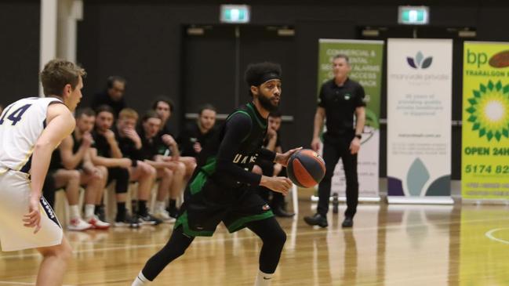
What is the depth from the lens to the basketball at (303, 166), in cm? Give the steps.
Edge pixels: (286, 168), (325, 168)
Actual span parallel to the image plane: about 22.4 cm
Span in pixels = 325 - 286 = 39 px
Focal length: about 1640 px
Depth = focal length * actual span / span in pixels = 1640 * 22.4 / 39 = 941.9 cm
